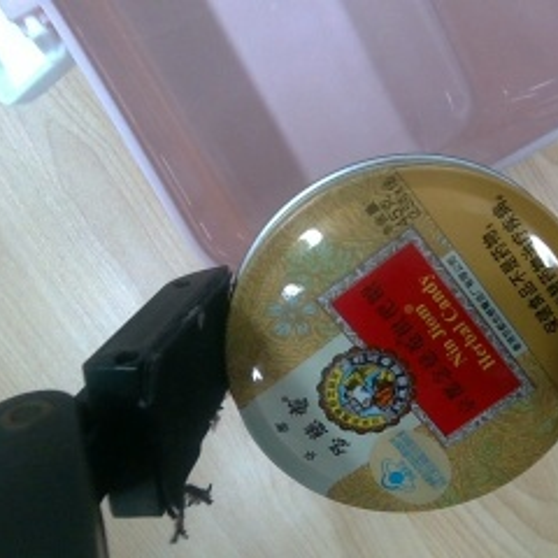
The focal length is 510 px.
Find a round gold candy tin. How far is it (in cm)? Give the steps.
Pixel: (410, 342)
Opposite edges: (412, 156), (412, 508)
Size in pixels = 508 − 156 = 352 px
Physical size ≈ 6.4 cm
Depth = focal length × physical size / size in pixels = 510 × 6.4 / 352 = 9.3 cm
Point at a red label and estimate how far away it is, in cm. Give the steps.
Pixel: (401, 308)
Opposite edges: (402, 362), (467, 312)
Size in pixels = √((467 − 402)² + (362 − 312)²) = 82 px
Physical size ≈ 1.4 cm
Depth = focal length × physical size / size in pixels = 510 × 1.4 / 82 = 8.7 cm
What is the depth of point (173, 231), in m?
0.26
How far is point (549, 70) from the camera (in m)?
0.20
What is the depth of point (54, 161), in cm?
24.3
